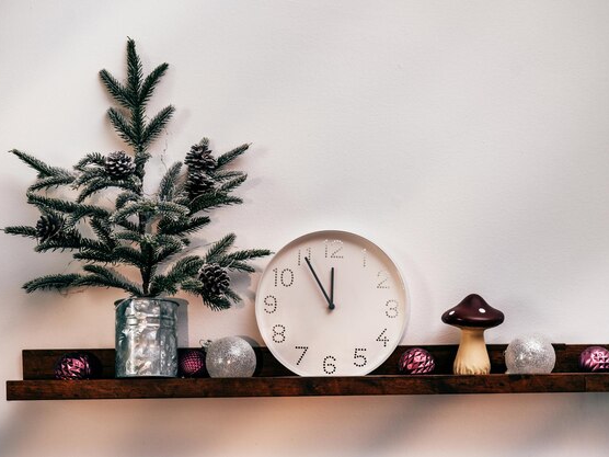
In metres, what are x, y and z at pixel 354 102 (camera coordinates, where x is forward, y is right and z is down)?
(2.00, 0.10, -0.26)

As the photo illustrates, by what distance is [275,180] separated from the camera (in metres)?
1.98

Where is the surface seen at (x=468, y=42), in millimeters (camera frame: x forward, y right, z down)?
(2007, 342, -389)

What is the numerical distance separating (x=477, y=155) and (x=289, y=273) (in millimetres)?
459

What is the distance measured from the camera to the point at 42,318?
1.95 m

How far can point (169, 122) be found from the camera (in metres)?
1.99

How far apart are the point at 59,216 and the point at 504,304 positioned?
0.90 metres

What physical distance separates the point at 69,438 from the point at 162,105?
702mm

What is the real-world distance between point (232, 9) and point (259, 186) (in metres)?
0.38

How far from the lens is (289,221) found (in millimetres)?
1974

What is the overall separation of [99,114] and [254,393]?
684 millimetres

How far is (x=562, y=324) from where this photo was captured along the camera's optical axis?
1.94m

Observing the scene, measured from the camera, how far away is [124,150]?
1990mm

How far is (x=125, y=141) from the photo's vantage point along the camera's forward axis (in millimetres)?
1988

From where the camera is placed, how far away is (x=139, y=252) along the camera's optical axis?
1.88m

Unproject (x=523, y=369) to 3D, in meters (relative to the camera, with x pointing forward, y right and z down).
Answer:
(1.77, 0.40, 0.26)

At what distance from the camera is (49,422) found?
6.32 ft

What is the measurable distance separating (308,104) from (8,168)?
2.09ft
